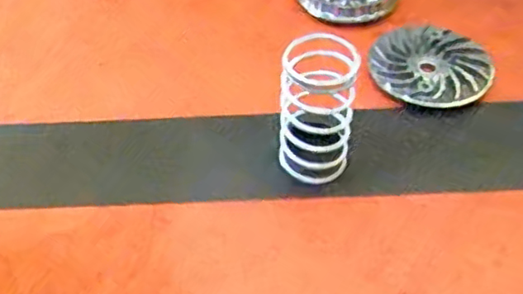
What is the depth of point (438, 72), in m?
0.573
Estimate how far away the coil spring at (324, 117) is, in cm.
49.1
